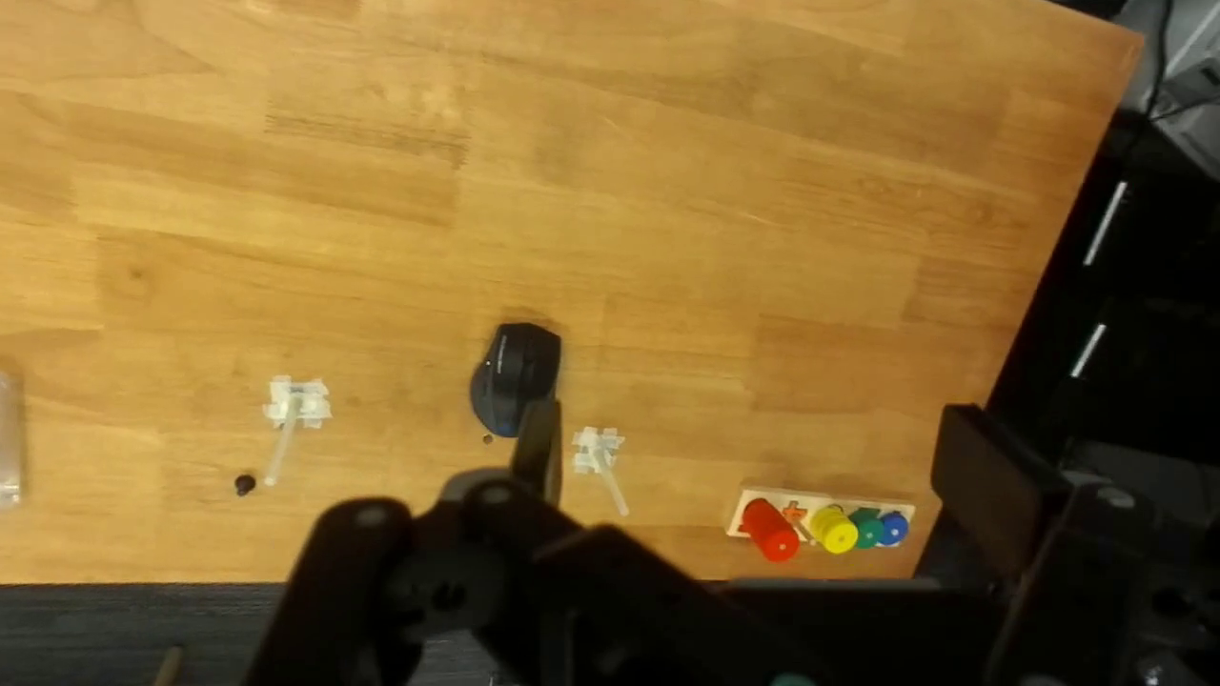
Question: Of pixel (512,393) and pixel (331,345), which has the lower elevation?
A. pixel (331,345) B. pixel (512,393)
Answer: A.

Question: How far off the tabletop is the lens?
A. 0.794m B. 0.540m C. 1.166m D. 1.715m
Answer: B.

